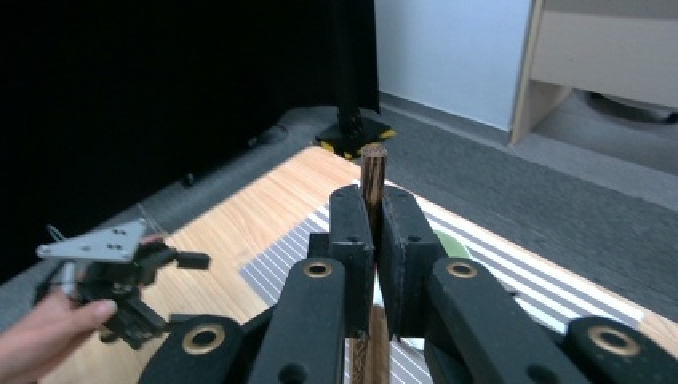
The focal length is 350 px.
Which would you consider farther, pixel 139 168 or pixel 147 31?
pixel 139 168

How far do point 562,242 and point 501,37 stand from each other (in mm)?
818

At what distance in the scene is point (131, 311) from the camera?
0.359 meters

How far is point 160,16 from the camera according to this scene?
1276 mm

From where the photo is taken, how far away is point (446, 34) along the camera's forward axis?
1.554 metres

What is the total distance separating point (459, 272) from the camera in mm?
70

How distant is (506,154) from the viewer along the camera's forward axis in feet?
5.083

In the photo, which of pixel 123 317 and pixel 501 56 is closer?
pixel 123 317

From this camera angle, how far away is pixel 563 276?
0.450 m

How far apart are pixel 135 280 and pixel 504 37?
1.498 m

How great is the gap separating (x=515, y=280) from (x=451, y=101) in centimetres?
142.4

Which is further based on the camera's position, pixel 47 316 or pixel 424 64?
pixel 424 64

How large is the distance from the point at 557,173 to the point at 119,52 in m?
1.735

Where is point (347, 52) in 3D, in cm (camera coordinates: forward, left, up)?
(157.7, -4.4, 63.4)

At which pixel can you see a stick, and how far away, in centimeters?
[371,181], 9.7 centimeters

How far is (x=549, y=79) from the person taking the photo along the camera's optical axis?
1.336m

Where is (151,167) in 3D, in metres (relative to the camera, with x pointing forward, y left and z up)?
(1.518, 0.820, 0.106)

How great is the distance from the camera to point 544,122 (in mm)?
1675
